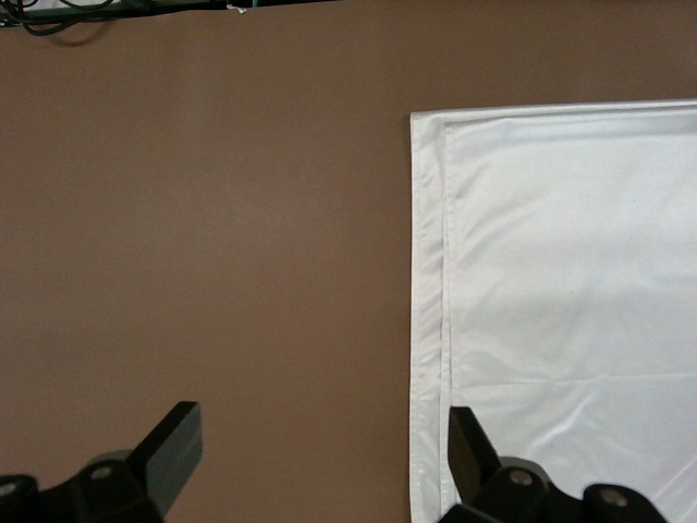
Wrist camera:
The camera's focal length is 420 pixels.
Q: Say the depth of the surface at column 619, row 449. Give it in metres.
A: Roughly 0.570 m from the viewpoint.
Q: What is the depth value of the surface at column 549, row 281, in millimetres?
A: Close to 559 mm.
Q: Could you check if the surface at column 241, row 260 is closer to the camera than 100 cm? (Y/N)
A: Y
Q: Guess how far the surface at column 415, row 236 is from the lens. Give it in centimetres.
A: 56.7 cm.
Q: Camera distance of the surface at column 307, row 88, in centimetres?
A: I'd say 56.6 cm.
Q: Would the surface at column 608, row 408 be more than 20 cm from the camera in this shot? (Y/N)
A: Y
